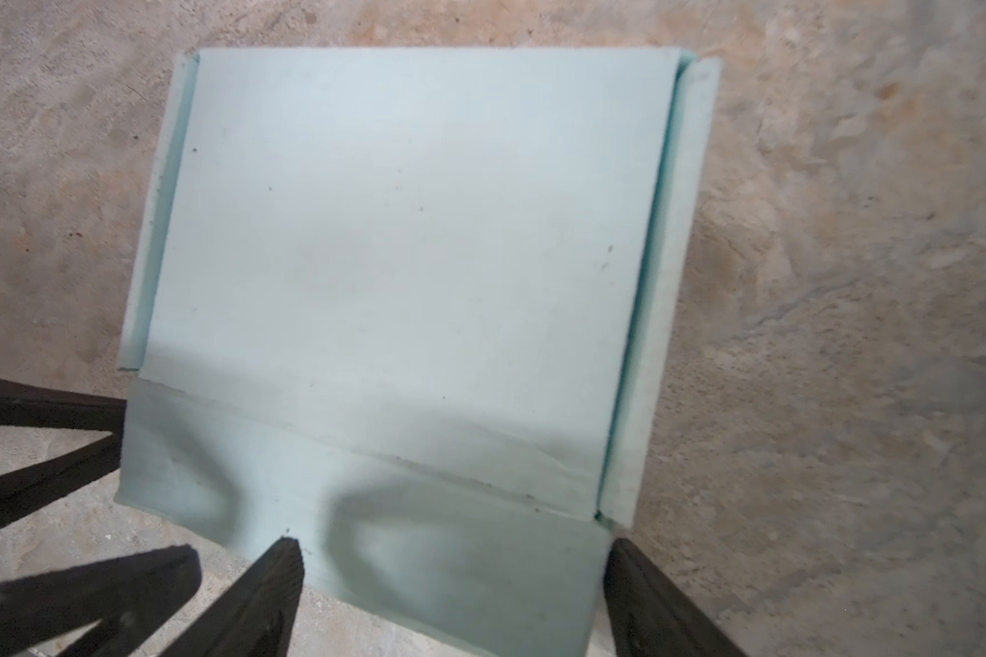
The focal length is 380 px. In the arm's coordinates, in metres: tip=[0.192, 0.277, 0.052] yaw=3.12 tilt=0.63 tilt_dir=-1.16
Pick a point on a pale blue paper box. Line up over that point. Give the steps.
Pale blue paper box: at (409, 256)
Spot straight below the gripper: (441, 559)
Gap right in the picture: about -0.008 m
Gap up in the picture: about 0.072 m
Picture right, in the arm's axes = (cos(yaw), sin(yaw)) = (cos(3.12), sin(3.12)) = (-1.000, 0.022)
Picture up, in the arm's axes = (-sin(yaw), cos(yaw)) = (-0.022, -1.000)
Move = gap right * picture right + gap up * picture up = -0.008 * (-1.000, 0.022) + 0.072 * (-0.022, -1.000) = (0.006, -0.072) m
New position = tip + move = (0.192, 0.277) + (0.006, -0.072) = (0.198, 0.205) m
Distance to move = sqrt(0.006^2 + (-0.072)^2) = 0.072 m
Lined up before the move (within 0.02 m)? 0.072 >= 0.02, so no
